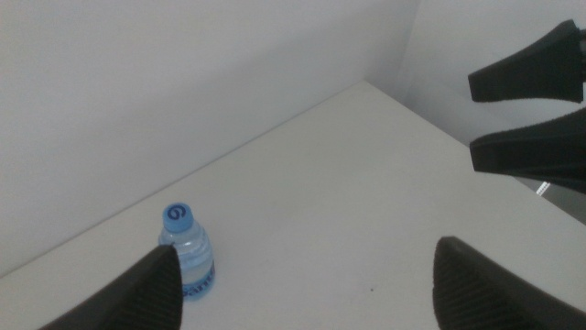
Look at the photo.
What would you say the width of the blue cap is? Tell me briefly. Answer: About 1.2 inches across.
Please compute the straight-line distance between the bottle @ 184,234 and the blue cap @ 178,216. Tell me briefly. Answer: approx 0.8 inches
Camera-to-bottle range? Answer in a sentence. Answer: It's roughly 18.6 inches from the lens.
